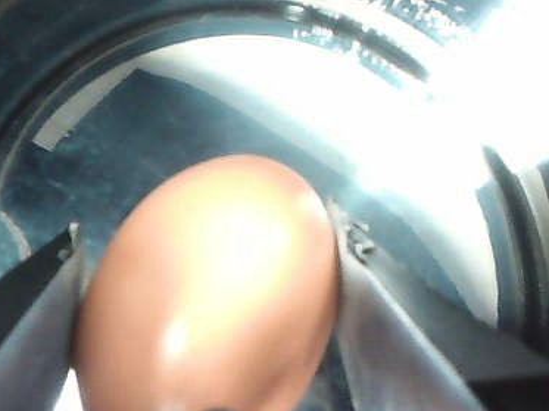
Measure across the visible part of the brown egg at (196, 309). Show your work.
Physical span ≈ 4.7 cm
Edges: (73, 351), (337, 262)
Apparent span = sqrt((337 - 73)^2 + (351 - 262)^2) = 279 px
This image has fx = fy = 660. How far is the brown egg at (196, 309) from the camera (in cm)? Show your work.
Depth = focal length * physical span / apparent span = 660 * 4.7 / 279 = 11.1 cm
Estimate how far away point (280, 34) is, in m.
0.180
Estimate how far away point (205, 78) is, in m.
0.180
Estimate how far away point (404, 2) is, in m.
0.164
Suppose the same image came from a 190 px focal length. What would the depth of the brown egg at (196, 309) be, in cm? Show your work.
Depth = focal length * physical span / apparent span = 190 * 4.7 / 279 = 3.2 cm
